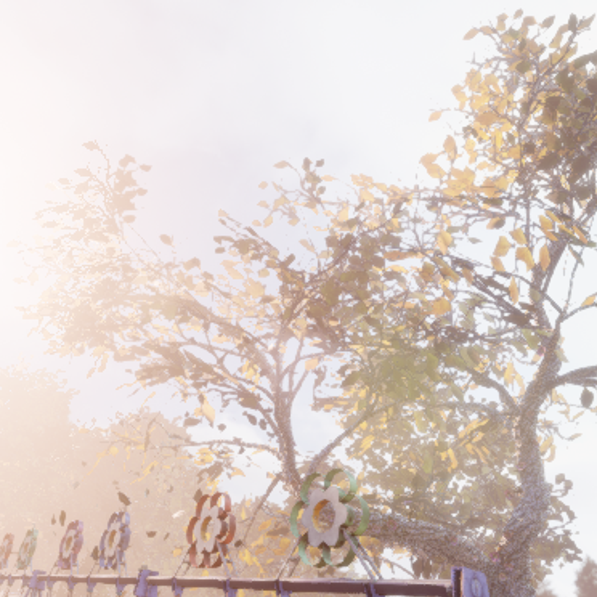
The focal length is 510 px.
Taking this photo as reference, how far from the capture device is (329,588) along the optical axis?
5.68m

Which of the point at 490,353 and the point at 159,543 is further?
the point at 159,543

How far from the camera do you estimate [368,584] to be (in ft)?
17.6

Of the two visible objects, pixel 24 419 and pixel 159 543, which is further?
pixel 24 419

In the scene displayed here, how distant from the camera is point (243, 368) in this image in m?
34.1

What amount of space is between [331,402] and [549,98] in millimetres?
34670

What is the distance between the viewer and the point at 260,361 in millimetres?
27599

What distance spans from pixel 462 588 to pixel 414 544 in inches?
688

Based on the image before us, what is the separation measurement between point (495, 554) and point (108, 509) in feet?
146

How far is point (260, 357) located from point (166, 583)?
1979cm

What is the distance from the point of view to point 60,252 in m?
25.1

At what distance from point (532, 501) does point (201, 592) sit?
161 feet

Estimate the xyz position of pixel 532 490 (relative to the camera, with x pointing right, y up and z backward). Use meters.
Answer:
(8.67, -7.41, -21.06)

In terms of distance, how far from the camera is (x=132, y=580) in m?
8.64

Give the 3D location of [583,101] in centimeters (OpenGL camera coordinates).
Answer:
(1133, 797, -2389)

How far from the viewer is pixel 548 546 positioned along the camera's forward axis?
41.5 metres

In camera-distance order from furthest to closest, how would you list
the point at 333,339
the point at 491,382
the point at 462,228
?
the point at 462,228 → the point at 491,382 → the point at 333,339

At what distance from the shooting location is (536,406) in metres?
22.8

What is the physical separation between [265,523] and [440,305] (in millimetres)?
16012

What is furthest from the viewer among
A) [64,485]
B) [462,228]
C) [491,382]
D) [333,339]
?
[64,485]

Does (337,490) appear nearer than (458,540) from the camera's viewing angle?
Yes

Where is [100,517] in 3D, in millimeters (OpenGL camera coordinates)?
(-22712, -25071, -54410)

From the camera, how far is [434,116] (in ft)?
113
